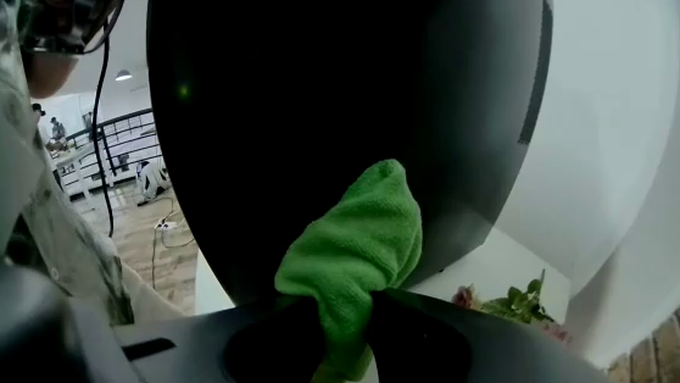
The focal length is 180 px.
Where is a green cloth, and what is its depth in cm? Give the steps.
Location: (362, 248)
Edges: (289, 249), (377, 291)
Size in the image = √((377 − 289)² + (291 − 249)²) = 98 px
True size ≈ 5.0 cm
Distance = focal length × true size ÷ size in the image = 180 × 5.0 ÷ 98 = 9.2 cm
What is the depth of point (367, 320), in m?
0.09
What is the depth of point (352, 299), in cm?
8.1
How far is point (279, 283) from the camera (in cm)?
8.8
